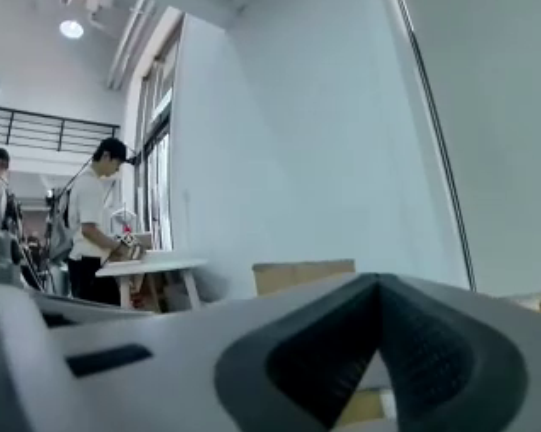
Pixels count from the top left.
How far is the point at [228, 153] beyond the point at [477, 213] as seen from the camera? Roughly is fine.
Roughly 94 cm farther from the camera.
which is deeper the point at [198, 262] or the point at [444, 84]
The farther one is the point at [198, 262].
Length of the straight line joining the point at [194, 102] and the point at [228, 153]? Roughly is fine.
Approximately 80 cm.
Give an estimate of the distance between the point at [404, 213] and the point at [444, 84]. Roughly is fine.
Roughly 54 cm in a straight line.
